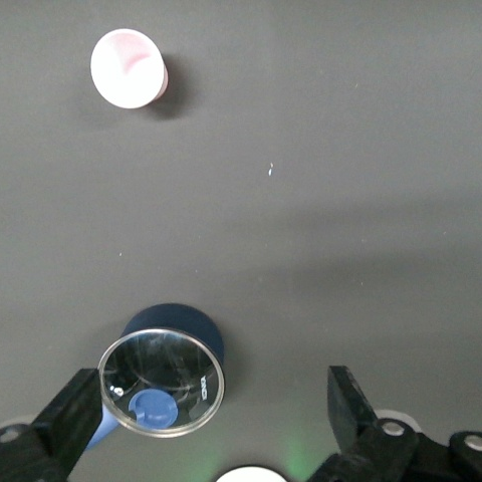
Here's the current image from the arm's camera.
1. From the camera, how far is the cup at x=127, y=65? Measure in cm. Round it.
44 centimeters
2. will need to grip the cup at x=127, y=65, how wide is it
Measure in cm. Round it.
8 centimeters
